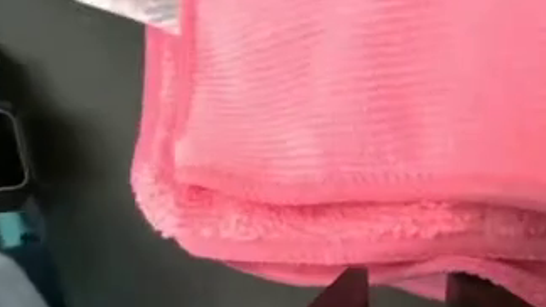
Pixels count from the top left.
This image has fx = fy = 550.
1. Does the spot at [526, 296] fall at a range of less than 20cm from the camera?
Yes
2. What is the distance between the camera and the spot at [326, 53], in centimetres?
10.9
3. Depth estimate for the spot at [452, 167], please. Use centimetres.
8.8
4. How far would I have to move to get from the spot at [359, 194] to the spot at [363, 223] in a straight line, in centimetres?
0.6
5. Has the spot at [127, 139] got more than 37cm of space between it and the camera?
No
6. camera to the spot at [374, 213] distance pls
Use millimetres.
100
